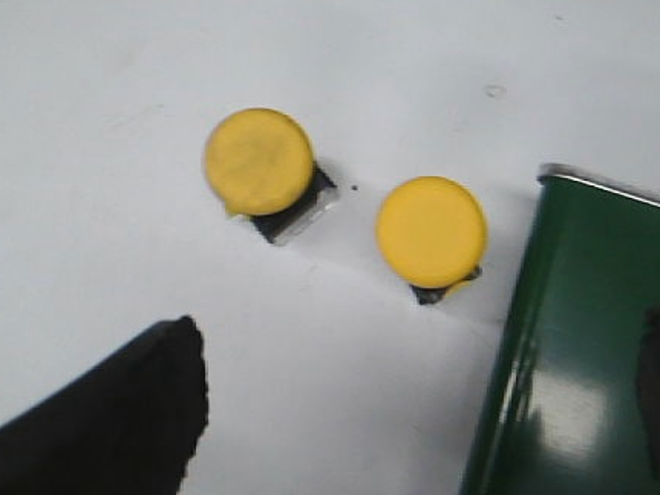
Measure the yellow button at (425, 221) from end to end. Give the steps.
Physical size ≈ 3.8 cm
Edges: (407, 183), (456, 282)
Apparent size = √((456 − 407)² + (282 − 183)²) = 110 px
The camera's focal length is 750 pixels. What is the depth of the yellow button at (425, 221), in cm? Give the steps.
Distance = focal length × physical size ÷ apparent size = 750 × 3.8 ÷ 110 = 25.9 cm
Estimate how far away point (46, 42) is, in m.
0.346
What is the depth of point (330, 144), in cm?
33.8
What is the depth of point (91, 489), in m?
0.083
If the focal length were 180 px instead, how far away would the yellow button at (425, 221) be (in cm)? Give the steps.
Distance = focal length × physical size ÷ apparent size = 180 × 3.8 ÷ 110 = 6.2 cm
